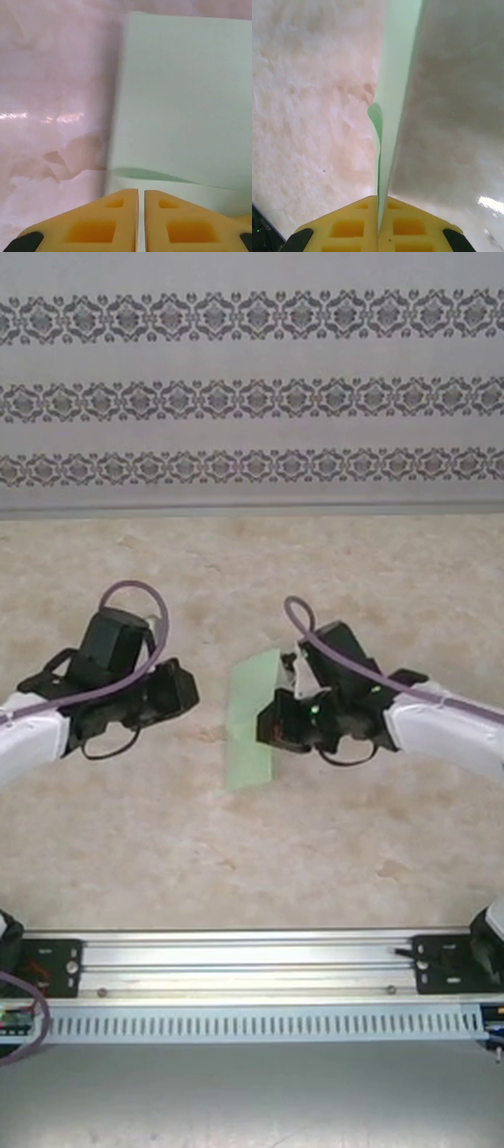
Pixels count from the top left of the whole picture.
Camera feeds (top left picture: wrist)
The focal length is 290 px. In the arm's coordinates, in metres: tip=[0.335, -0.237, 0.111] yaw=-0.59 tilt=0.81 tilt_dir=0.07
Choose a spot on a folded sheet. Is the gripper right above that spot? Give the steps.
Folded sheet: pixel (196, 111)
Going straight down, the gripper lands at: (34, 155)
Error right in the picture ≈ 0.072 m
Error up in the picture ≈ 0.028 m
Picture right, in the arm's axes = (cos(yaw), sin(yaw)) = (cos(-0.59), sin(-0.59)) = (0.831, -0.556)
Picture up, in the arm's axes = (-sin(yaw), cos(yaw)) = (0.556, 0.831)
Move = error right × picture right + error up × picture up = 0.072 × (0.831, -0.556) + 0.028 × (0.556, 0.831) = (0.075, -0.017) m
Goal = tip + move = (0.335, -0.237) + (0.075, -0.017) = (0.410, -0.254) m
Length of the move = √(0.075² + (-0.017)²) = 0.077 m
Lined up (within 0.02 m)? 0.077 ≥ 0.02, so no
